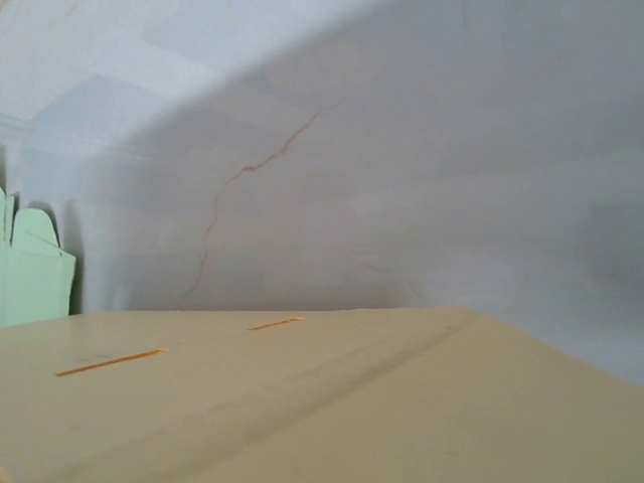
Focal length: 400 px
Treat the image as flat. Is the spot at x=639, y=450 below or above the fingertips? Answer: Below
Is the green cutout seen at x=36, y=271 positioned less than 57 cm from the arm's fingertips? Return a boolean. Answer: True
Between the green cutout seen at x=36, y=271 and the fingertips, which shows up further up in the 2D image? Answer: The green cutout seen at x=36, y=271
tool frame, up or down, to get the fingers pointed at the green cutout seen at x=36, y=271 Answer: Down
